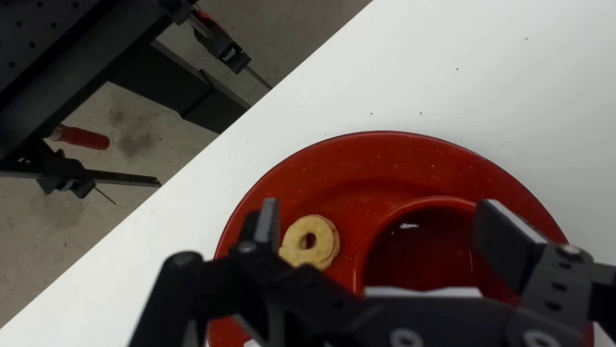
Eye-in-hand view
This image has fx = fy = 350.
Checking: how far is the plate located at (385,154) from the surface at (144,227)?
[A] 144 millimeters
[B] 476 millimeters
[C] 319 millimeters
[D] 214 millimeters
[D]
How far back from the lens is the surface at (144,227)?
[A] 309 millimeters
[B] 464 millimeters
[A]
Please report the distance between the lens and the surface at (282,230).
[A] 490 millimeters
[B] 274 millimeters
[B]
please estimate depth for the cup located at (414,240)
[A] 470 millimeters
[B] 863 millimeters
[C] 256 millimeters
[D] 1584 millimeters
[C]
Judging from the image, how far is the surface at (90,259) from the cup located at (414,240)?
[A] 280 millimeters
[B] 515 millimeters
[A]
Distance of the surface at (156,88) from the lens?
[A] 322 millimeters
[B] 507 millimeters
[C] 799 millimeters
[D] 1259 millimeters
[B]
